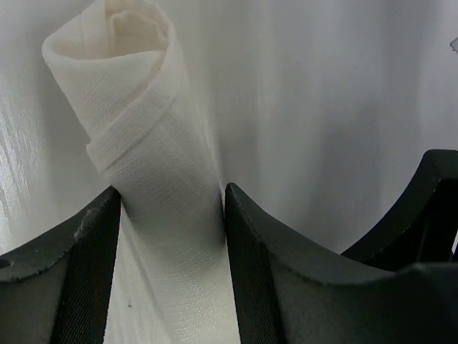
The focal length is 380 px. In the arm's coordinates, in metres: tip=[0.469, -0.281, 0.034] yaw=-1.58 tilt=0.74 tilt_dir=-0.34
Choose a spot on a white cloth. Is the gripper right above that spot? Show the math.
White cloth: at (124, 102)
Going straight down, the gripper lands at: (169, 188)
Error right in the image ≈ -0.018 m
Error up in the image ≈ 0.035 m
Image right, in the arm's axes = (cos(yaw), sin(yaw)) = (cos(-1.58), sin(-1.58)) = (-0.009, -1.000)
Image up, in the arm's axes = (-sin(yaw), cos(yaw)) = (1.000, -0.009)
Move = error right × image right + error up × image up = -0.018 × (-0.009, -1.000) + 0.035 × (1.000, -0.009) = (0.035, 0.018) m
Goal = tip + move = (0.469, -0.281) + (0.035, 0.018) = (0.504, -0.263) m
Distance to move = √(0.035² + 0.018²) = 0.039 m
Lined up (within 0.02 m)? 0.039 ≥ 0.02, so no
